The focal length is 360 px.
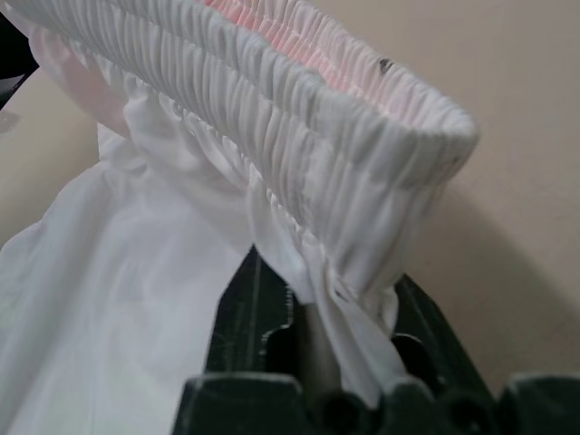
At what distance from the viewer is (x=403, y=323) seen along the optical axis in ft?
0.211

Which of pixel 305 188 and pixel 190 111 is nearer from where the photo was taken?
pixel 305 188

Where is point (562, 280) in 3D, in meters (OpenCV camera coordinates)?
(0.085, 0.020, 0.108)

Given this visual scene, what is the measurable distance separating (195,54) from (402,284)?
6.4 centimetres

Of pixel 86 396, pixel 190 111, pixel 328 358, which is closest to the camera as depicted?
pixel 328 358

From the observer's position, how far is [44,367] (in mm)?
180

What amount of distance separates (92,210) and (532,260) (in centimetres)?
22.5

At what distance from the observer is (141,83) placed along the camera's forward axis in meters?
0.103

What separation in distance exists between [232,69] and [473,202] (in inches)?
4.27

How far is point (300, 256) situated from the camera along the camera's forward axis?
6.5 centimetres

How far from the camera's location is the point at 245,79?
66mm

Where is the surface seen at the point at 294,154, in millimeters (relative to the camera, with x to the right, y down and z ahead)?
(2, -11, 63)

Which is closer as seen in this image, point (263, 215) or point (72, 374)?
point (263, 215)

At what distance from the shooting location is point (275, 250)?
0.066m

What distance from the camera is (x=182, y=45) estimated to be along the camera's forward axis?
0.251 ft

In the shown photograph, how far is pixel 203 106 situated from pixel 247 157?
0.016 metres

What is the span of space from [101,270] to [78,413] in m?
0.070

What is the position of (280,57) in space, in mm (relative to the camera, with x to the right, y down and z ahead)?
(-1, -27, 61)

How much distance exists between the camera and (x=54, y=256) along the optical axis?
0.696 feet

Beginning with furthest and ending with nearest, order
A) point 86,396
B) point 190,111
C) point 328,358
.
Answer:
point 86,396 > point 190,111 > point 328,358

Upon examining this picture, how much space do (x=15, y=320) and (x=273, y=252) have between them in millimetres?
212

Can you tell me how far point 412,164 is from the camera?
0.063m

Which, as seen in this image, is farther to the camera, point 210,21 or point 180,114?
point 180,114
